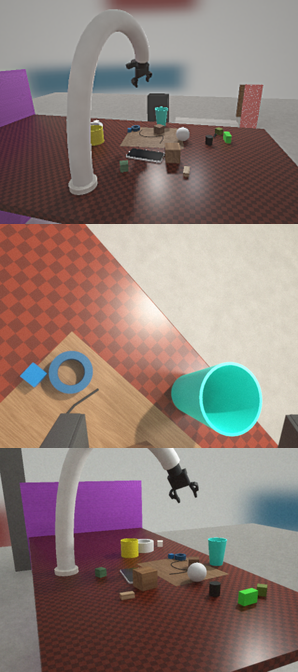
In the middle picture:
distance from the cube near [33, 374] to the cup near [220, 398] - 23 cm
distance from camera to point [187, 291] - 129 cm
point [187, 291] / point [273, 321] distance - 51 cm
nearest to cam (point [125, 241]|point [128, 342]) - Point [128, 342]
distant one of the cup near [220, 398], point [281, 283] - Point [281, 283]
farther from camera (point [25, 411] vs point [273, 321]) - Point [273, 321]
